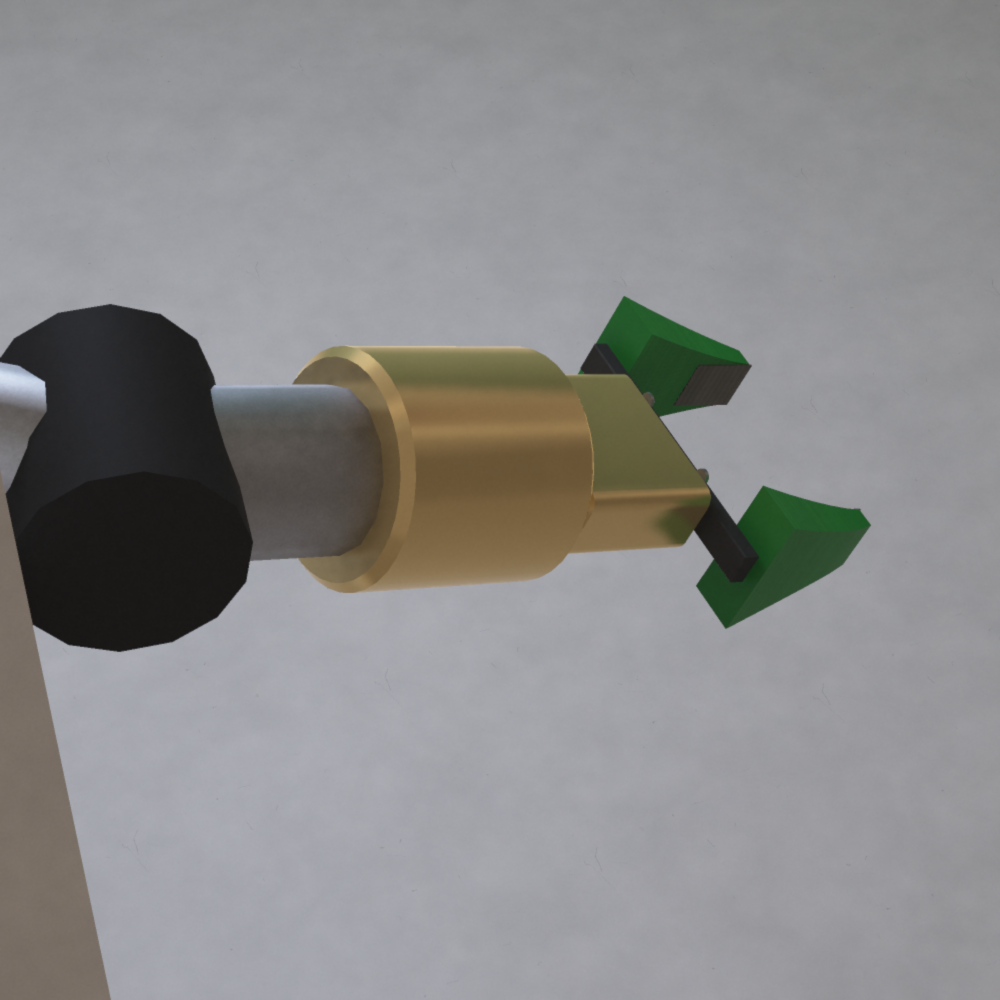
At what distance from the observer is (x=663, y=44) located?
2.41 metres

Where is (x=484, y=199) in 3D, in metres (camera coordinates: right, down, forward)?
(-0.014, -0.264, 2.233)

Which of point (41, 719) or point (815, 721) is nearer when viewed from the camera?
point (41, 719)

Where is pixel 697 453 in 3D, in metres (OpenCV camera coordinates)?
(0.154, -0.036, 1.987)

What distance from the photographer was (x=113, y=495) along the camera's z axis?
630 mm

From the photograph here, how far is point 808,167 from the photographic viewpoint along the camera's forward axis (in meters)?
2.26

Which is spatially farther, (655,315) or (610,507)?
(655,315)

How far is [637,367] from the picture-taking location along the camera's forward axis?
810mm

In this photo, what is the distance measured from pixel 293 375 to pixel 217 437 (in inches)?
55.53

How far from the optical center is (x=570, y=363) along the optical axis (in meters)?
2.07

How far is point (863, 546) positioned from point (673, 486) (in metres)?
1.17

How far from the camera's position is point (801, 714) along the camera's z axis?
5.862 feet

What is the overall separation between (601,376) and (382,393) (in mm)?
113

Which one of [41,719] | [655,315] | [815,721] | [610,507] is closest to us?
[41,719]

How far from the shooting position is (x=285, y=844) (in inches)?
67.33

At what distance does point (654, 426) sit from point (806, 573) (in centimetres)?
6.6

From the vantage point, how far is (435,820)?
67.83 inches

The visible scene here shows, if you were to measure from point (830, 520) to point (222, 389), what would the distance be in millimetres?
206

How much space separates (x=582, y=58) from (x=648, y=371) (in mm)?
1621

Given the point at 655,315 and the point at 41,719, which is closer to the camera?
the point at 41,719

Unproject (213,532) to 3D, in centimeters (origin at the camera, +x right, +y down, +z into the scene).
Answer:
(-7.3, 0.8, 64.6)

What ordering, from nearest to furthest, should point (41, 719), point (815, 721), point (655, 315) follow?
point (41, 719)
point (655, 315)
point (815, 721)

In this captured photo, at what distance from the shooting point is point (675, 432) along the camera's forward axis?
6.579 feet
